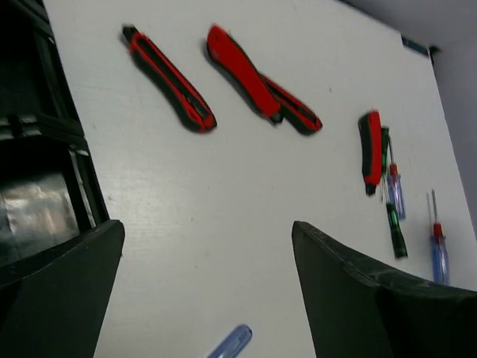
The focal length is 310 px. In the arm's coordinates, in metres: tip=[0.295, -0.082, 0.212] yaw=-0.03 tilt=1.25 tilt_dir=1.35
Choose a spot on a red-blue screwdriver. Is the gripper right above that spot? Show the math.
Red-blue screwdriver: pixel (223, 357)
Spot straight below the gripper: (118, 262)
Offset right in the image ≈ 0.123 m
Offset up in the image ≈ -0.097 m
Image right, in the arm's axes = (cos(yaw), sin(yaw)) = (cos(-0.03), sin(-0.03)) = (1.000, -0.030)
Image up, in the arm's axes = (-sin(yaw), cos(yaw)) = (0.030, 1.000)
Move = offset right × image right + offset up × image up = 0.123 × (1.000, -0.030) + (-0.097) × (0.030, 1.000) = (0.120, -0.101) m
Target = tip + move = (0.295, -0.082) + (0.120, -0.101) = (0.415, -0.183) m
Length of the move = √(0.120² + (-0.101)²) = 0.157 m
Lined up (within 0.02 m)? 0.157 ≥ 0.02, so no
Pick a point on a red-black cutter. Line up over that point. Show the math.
Red-black cutter: pixel (168, 79)
Spot straight below the gripper: (118, 262)
Offset right in the image ≈ 0.033 m
Offset up in the image ≈ 0.216 m
Image right, in the arm's axes = (cos(yaw), sin(yaw)) = (cos(-0.03), sin(-0.03)) = (1.000, -0.030)
Image up, in the arm's axes = (-sin(yaw), cos(yaw)) = (0.030, 1.000)
Move = offset right × image right + offset up × image up = 0.033 × (1.000, -0.030) + 0.216 × (0.030, 1.000) = (0.039, 0.215) m
Target = tip + move = (0.295, -0.082) + (0.039, 0.215) = (0.334, 0.133) m
Length of the move = √(0.039² + 0.215²) = 0.219 m
Already lined up (within 0.02 m)? 0.219 ≥ 0.02, so no
